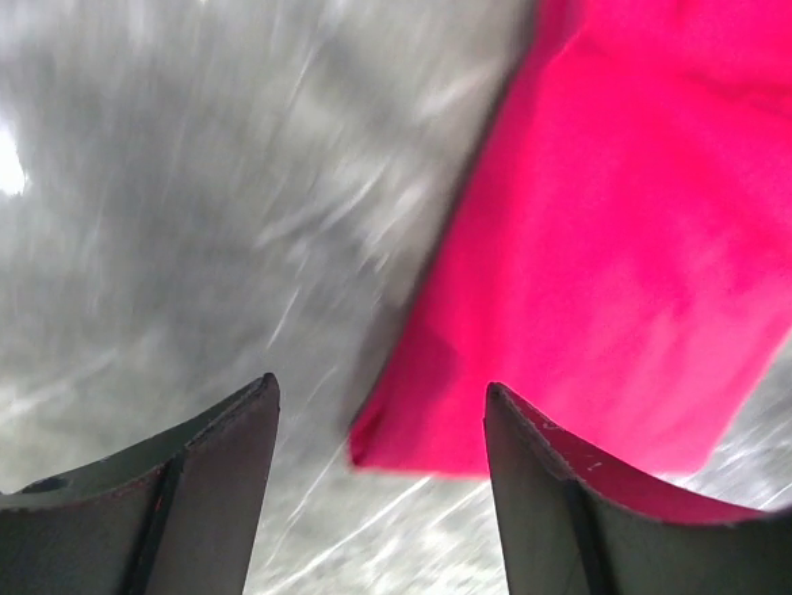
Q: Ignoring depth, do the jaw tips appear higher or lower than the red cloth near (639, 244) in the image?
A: lower
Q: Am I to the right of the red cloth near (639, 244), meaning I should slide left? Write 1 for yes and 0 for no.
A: 0
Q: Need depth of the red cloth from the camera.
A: ~0.191 meters
